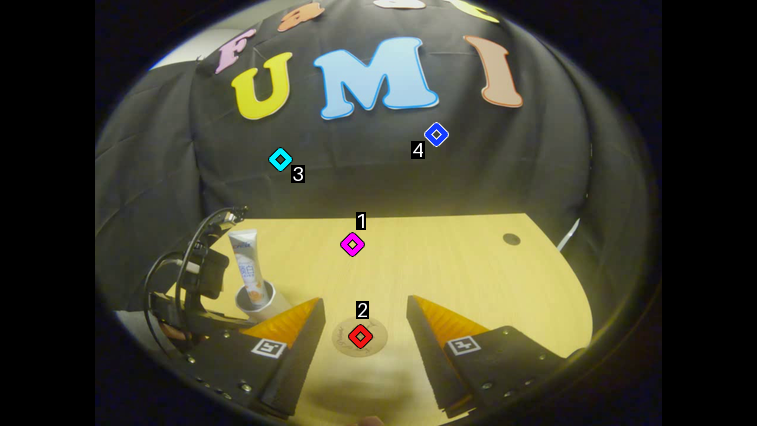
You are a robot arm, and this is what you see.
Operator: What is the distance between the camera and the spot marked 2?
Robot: 24.0cm.
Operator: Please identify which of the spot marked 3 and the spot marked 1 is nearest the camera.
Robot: The spot marked 1.
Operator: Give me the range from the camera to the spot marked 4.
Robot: 47.7cm.
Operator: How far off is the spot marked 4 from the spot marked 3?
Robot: 54.5cm.
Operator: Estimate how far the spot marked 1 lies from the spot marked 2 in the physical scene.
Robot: 28.2cm.
